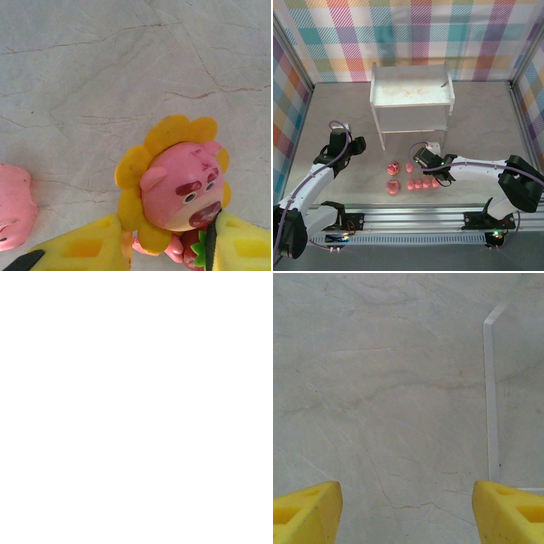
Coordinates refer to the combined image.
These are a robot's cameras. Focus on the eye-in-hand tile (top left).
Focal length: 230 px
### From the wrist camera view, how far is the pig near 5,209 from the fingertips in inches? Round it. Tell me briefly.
My estimate: 3 inches.

